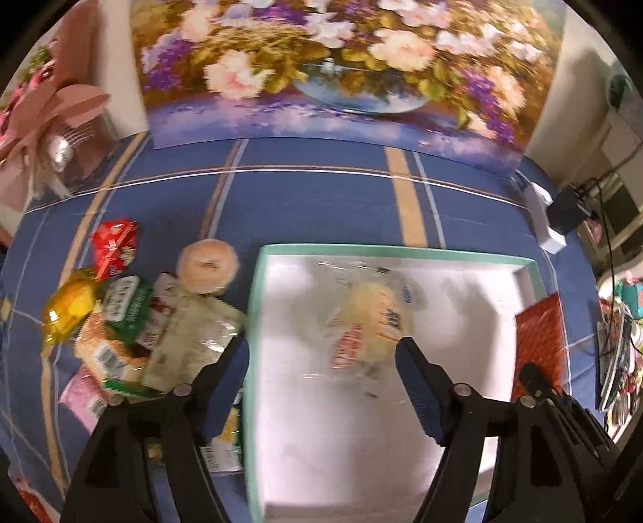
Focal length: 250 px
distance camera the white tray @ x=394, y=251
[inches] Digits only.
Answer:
7.7
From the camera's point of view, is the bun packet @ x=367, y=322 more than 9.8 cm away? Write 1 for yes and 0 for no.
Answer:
1
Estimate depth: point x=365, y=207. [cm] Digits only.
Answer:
24.8
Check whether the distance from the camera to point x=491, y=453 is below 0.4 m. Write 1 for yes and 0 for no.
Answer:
1
